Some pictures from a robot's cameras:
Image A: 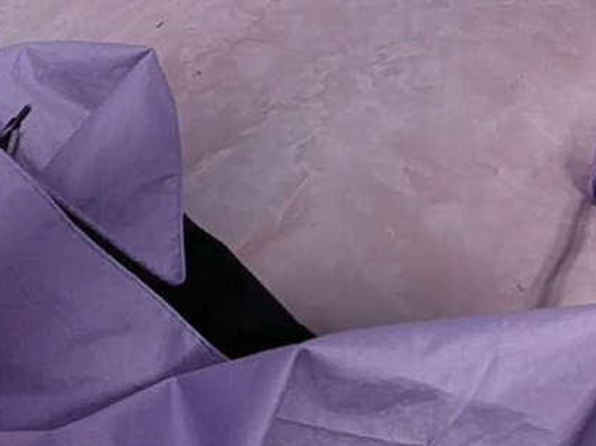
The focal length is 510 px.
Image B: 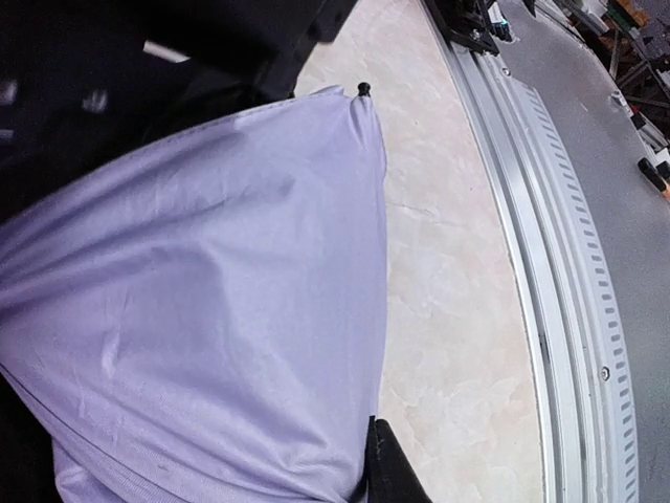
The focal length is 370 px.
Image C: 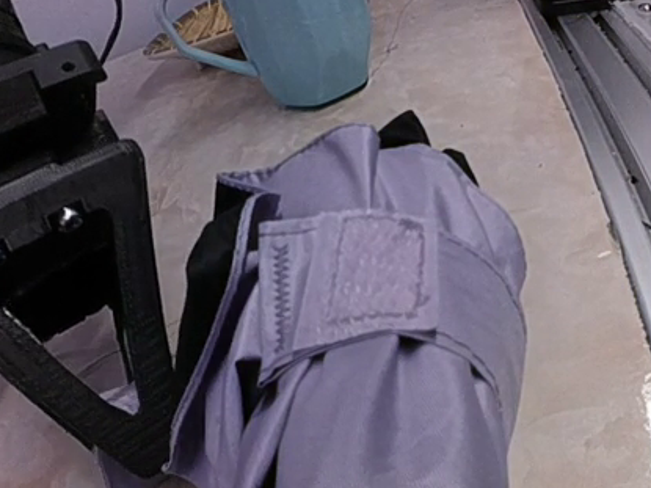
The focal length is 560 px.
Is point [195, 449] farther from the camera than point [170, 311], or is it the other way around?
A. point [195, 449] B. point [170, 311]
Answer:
B.
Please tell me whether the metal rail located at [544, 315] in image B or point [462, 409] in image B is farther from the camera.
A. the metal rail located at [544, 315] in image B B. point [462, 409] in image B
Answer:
A.
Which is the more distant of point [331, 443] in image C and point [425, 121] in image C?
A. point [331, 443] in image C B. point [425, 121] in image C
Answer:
B.
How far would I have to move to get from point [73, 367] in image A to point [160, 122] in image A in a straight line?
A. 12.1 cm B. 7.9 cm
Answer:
B.
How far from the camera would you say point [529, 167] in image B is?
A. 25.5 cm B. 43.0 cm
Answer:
A.
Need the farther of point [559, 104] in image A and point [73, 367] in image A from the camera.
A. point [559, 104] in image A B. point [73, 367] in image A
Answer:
A.
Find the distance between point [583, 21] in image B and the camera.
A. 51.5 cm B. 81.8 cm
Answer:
B.
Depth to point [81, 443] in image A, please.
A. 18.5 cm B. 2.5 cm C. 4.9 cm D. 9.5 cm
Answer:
D.
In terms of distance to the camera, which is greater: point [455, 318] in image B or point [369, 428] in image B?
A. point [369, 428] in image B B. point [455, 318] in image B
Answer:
B.
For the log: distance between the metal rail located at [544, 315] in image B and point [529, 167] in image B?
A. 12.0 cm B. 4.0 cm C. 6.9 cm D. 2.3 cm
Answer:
A.
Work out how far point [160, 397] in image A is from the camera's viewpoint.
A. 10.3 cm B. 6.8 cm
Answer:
A.
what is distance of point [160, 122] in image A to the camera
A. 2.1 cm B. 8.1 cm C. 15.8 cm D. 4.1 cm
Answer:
C.
